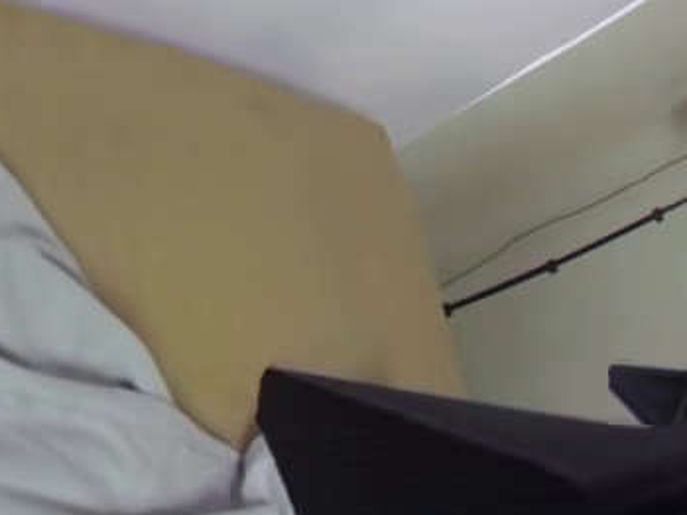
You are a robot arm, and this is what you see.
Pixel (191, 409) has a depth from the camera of 48.2 cm.
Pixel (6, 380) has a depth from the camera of 34.8 cm.
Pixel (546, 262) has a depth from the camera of 170.9 cm.
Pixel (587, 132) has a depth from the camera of 146.5 cm.
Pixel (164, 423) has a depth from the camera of 42.8 cm.
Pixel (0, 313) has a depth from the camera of 36.5 cm.
